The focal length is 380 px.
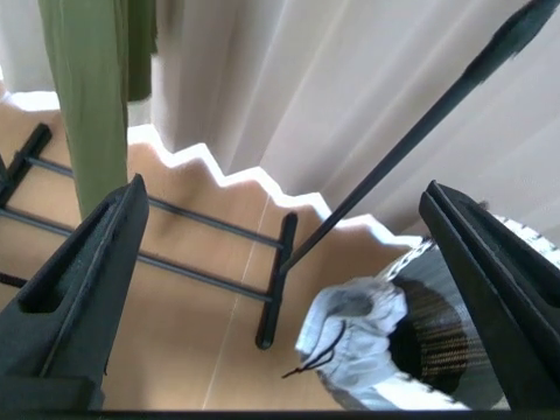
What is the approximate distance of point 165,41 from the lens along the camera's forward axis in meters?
0.824

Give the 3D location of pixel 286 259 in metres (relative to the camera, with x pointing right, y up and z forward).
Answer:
(0.017, -0.135, 1.029)

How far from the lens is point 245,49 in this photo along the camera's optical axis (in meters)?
0.829

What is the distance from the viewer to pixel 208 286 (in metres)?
0.943

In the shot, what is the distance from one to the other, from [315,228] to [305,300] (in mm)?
220

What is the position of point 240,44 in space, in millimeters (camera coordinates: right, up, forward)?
(-85, 359, 820)

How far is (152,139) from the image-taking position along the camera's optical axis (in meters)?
1.067

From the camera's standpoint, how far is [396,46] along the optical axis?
780 mm

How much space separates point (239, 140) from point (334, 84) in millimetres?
305

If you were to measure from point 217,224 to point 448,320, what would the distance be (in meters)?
0.671

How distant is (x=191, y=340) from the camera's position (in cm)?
87.8

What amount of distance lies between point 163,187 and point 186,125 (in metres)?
0.179

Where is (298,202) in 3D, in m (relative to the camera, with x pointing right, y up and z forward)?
(0.054, 0.022, 1.148)

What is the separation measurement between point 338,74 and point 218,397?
0.778m

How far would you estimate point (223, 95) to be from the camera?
953 mm

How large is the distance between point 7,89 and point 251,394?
100.6cm

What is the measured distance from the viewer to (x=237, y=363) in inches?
35.13

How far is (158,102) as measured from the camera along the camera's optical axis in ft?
3.228
